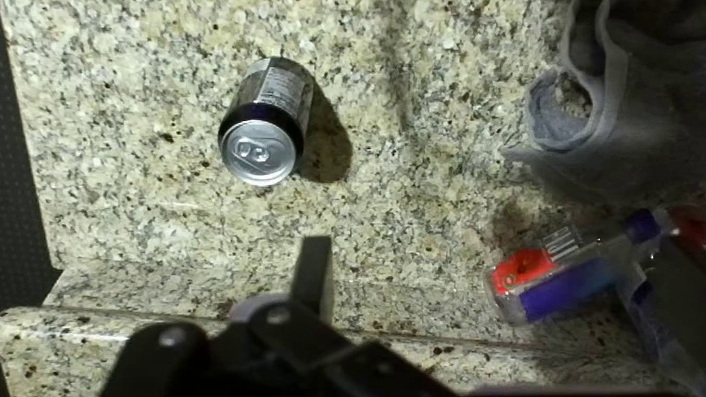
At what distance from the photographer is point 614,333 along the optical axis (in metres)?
0.63

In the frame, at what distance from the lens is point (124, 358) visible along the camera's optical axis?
104 millimetres

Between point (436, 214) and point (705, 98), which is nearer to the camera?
point (705, 98)

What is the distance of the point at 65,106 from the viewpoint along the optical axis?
1.819 ft

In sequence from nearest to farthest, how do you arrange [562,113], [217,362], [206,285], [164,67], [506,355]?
[217,362], [562,113], [164,67], [506,355], [206,285]

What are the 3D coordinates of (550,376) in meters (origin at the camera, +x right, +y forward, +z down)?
(0.197, 0.582, 0.177)

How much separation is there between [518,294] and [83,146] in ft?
1.49

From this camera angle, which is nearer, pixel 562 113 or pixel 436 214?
pixel 562 113

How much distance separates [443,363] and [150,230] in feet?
1.07

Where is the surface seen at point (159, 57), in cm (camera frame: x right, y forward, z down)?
(-16.7, 52.8, -12.2)

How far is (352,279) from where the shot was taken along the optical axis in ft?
2.18

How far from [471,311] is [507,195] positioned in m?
0.14

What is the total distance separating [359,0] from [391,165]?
162mm

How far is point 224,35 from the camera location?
0.52 meters

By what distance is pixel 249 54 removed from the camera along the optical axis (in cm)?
52.4

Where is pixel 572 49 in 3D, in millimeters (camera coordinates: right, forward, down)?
(165, 440, -112)

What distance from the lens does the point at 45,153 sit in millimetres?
581

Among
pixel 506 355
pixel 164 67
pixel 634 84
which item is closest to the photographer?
pixel 634 84

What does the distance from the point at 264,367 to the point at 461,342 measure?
51.5cm

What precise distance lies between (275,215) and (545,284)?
0.942ft

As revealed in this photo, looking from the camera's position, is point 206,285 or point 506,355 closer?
point 506,355

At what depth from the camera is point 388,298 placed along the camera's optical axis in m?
0.65

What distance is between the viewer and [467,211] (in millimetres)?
613
